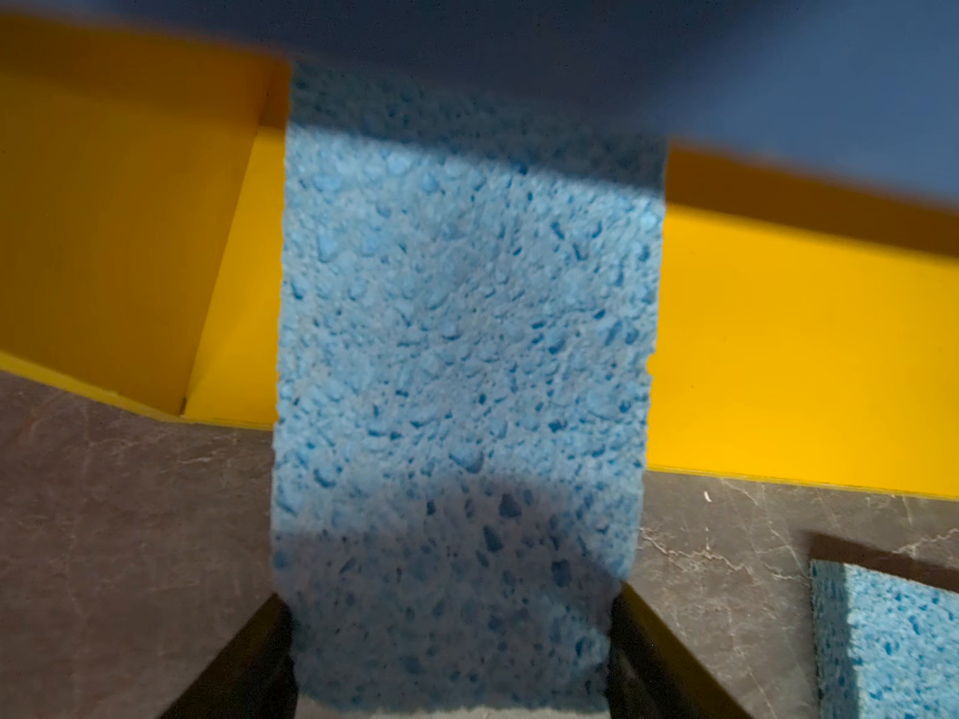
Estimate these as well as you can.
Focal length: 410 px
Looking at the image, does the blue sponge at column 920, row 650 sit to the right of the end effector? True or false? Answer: True.
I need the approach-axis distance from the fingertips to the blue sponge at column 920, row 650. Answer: 17 mm.
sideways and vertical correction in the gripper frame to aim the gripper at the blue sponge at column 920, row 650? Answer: 159 mm to the right, then 56 mm down.
